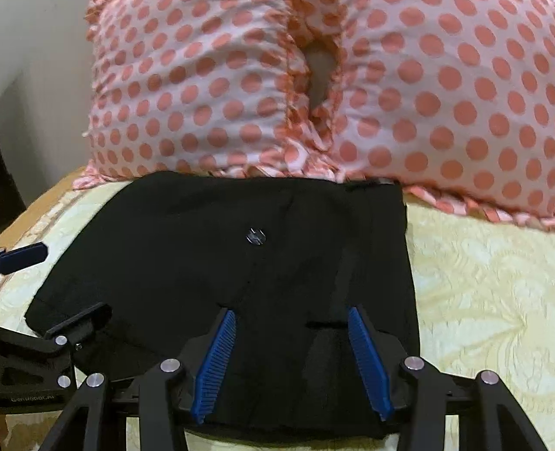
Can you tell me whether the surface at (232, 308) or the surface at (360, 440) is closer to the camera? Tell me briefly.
Closer: the surface at (360, 440)
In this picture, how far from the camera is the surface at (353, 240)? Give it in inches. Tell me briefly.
Depth: 7.3 inches.
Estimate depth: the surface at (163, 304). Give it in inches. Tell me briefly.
Approximately 6.6 inches.
